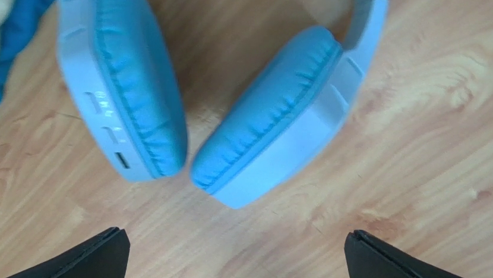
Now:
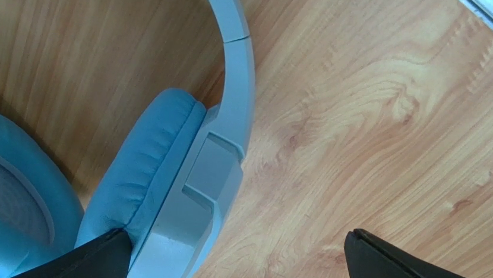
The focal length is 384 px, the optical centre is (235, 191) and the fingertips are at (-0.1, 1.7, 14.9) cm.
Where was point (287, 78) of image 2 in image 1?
[382, 51]
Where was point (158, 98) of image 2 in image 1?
[305, 32]
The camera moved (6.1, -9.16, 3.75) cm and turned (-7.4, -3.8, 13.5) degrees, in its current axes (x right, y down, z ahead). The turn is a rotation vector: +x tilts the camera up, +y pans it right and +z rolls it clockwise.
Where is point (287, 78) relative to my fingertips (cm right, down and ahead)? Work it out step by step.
Same point in image 1: (382, 51)
Lens distortion: small
Without the rotation = (382, 51) rotated by (7.4, 3.8, -13.5) degrees = (376, -50)
Shift in y = -50 - 78 = -128 px
Pixels from centre = -50 - 191 = -241 px
Depth = (focal length * move down - pixels from centre * move ahead) / shift = (384 * (-9.16) - (-241) * 3.75) / (-128) = (-3517.44 - (-903.75)) / (-128) = -2613.69 / (-128) = 20.4 cm
Right of the camera = (x - centre x) * depth / focal length = (287 - 235) * 20.4 / 384 = 2.8 cm
Down from the camera = (y - centre y) * depth / focal length = (78 - 191) * 20.4 / 384 = -6.0 cm
From the fingertips = (right, down, depth) - fingertips = (2.8, -6.0, 20.4) - (-0.1, 1.7, 14.9) = (2.9, -7.7, 5.5) cm
Is that point where the fingertips would close? no
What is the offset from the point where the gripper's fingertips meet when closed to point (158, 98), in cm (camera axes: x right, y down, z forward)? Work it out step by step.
Same point in image 1: (305, 32)
Lens distortion: small
Without the rotation = (305, 32) rotated by (7.4, 3.8, -13.5) degrees = (289, -48)
Shift in y = -48 - 98 = -146 px
Pixels from centre = -48 - 191 = -239 px
Depth = (focal length * move down - pixels from centre * move ahead) / shift = (384 * (-9.16) - (-239) * 3.75) / (-146) = (-3517.44 - (-896.25)) / (-146) = -2621.19 / (-146) = 18.0 cm
Right of the camera = (x - centre x) * depth / focal length = (158 - 235) * 18.0 / 384 = -3.6 cm
Down from the camera = (y - centre y) * depth / focal length = (98 - 191) * 18.0 / 384 = -4.4 cm
From the fingertips = (right, down, depth) - fingertips = (-3.6, -4.4, 18.0) - (-0.1, 1.7, 14.9) = (-3.5, -6.1, 3.1) cm
Is that point where the fingertips would close? no
